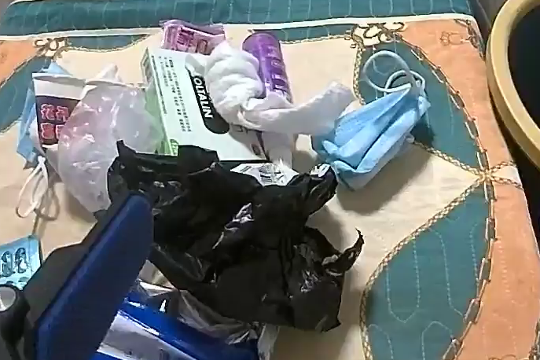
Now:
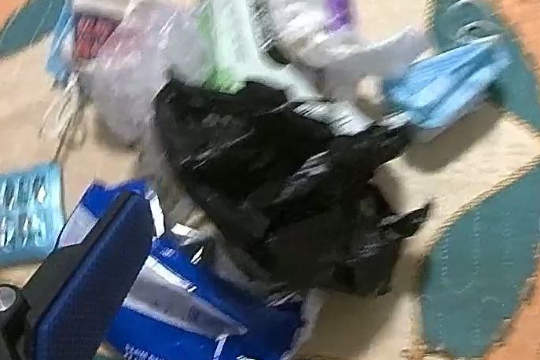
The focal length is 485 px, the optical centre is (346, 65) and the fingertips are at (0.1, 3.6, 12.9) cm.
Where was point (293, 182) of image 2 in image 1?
[227, 231]
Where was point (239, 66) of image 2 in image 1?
[184, 135]
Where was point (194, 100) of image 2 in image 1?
[142, 169]
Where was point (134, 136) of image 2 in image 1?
[98, 206]
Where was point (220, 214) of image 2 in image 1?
[166, 264]
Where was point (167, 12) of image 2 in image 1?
[117, 92]
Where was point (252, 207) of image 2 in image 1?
[193, 255]
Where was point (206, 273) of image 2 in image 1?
[171, 321]
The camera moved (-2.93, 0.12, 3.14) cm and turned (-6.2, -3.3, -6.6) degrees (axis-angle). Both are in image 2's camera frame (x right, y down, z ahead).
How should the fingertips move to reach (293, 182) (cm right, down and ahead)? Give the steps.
Same point in image 1: (227, 231)
Lens distortion: too large to triangulate
Depth by eye ≈ 18.6 cm
Right of the camera = (x − centre x) × depth ÷ focal length = (293 − 346) × 18.6 ÷ 485 = -2.0 cm
Down from the camera = (y − centre y) × depth ÷ focal length = (182 − 65) × 18.6 ÷ 485 = 4.5 cm
From the fingertips = (right, down, depth) − fingertips = (-2.0, 4.5, 18.6) − (0.1, 3.6, 12.9) = (-2.1, 0.9, 5.7) cm
If I closed now, would that point be between the fingertips? no
